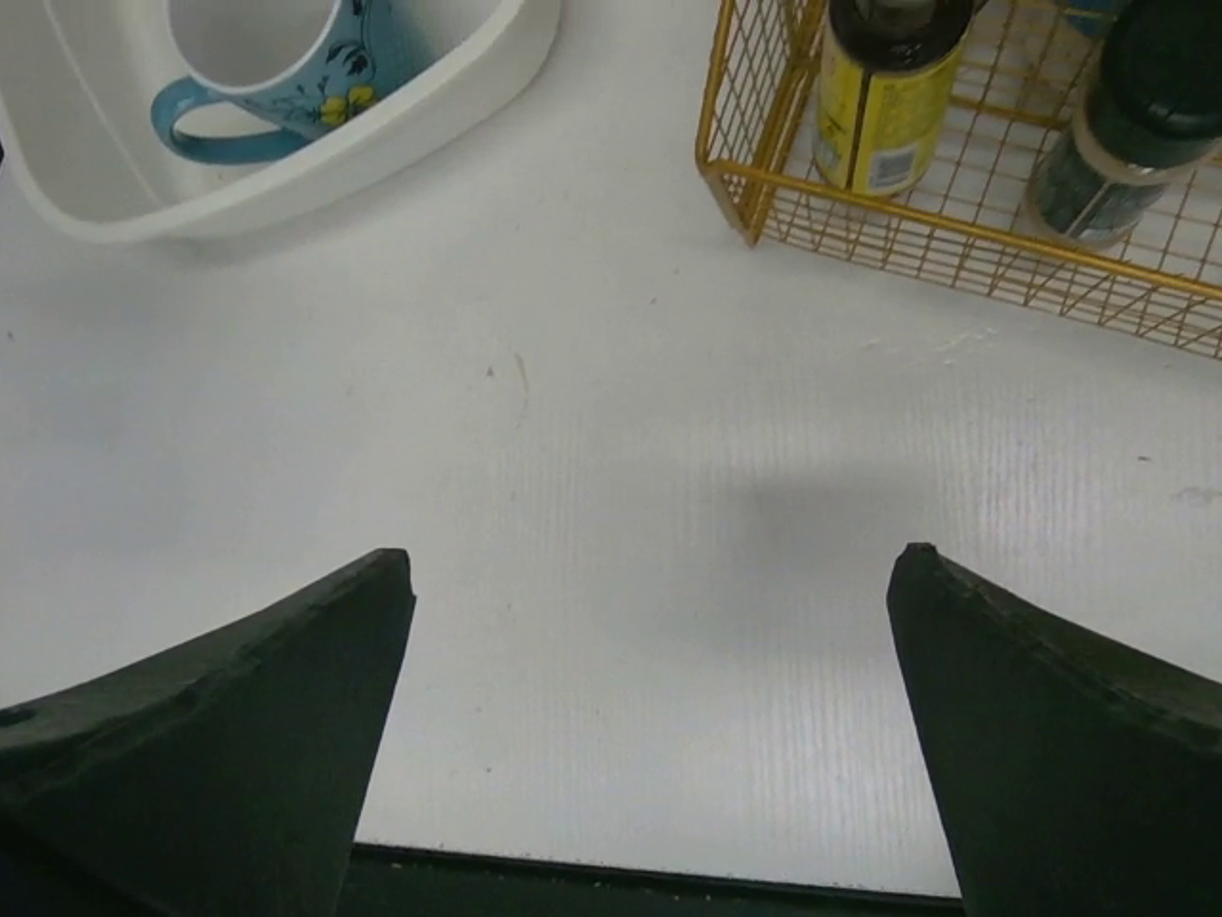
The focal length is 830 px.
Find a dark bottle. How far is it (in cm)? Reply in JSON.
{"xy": [1198, 52], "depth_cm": 19.7}
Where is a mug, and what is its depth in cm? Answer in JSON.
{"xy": [319, 46], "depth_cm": 29.7}
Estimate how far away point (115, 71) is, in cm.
43.4
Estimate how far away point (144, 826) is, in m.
0.072
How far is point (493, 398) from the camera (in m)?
0.398
